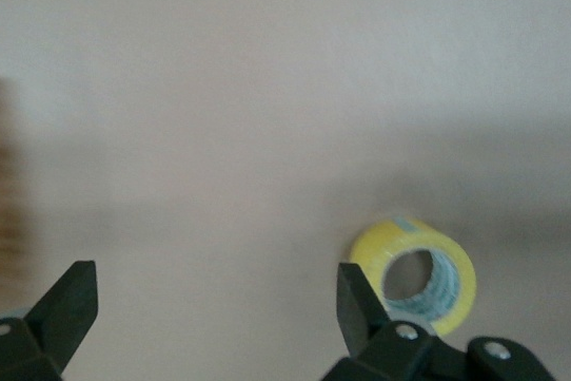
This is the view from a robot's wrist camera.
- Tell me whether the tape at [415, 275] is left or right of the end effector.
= right
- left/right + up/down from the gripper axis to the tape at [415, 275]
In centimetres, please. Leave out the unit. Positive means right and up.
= 19.5, -11.4
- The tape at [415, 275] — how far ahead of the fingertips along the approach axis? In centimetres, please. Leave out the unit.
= 26.0
